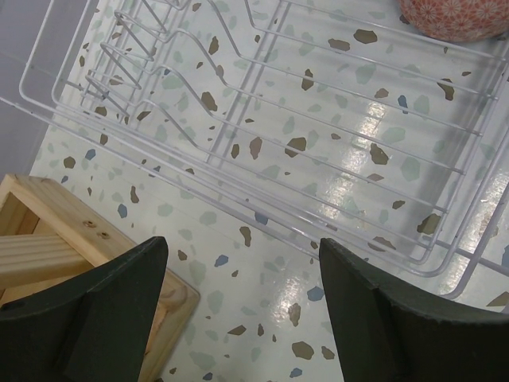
[request] Say whether the arm needs to shift left or right to align with the rack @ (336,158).
[reply] right
[request] From the tips of the fingers, how far forward along the approach axis is the rack, in centimetres?
[reply] 12.0 cm
